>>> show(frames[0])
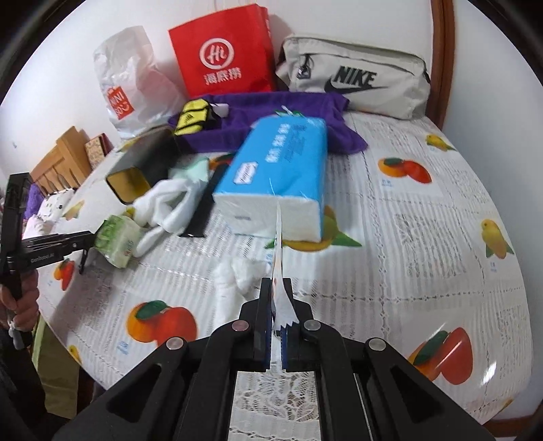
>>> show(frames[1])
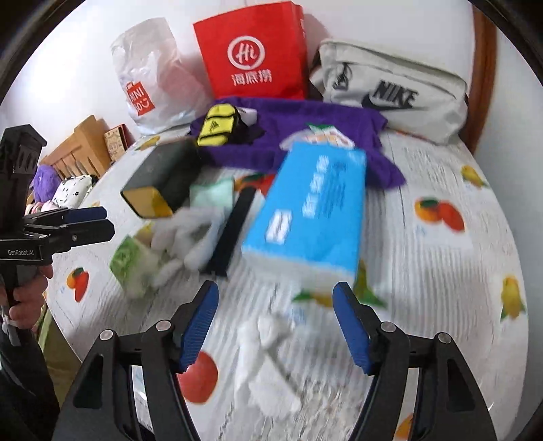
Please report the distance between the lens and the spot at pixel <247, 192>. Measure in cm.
27.4 centimetres.
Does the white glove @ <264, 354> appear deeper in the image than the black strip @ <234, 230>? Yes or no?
No.
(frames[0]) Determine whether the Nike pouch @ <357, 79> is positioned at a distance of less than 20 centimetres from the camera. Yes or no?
No.
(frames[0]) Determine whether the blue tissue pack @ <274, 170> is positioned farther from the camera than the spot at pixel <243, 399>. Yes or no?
Yes.
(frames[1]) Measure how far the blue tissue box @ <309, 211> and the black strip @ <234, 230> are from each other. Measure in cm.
10.5 centimetres
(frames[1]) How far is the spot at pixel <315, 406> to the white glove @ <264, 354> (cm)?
I get 6.4 centimetres.
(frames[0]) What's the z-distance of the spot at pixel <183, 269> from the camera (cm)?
Close to 18.8 centimetres.
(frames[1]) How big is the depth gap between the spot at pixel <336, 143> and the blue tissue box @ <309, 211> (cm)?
12.0 centimetres, approximately.
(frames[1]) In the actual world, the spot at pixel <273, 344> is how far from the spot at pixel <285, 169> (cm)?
It's about 16.6 centimetres.
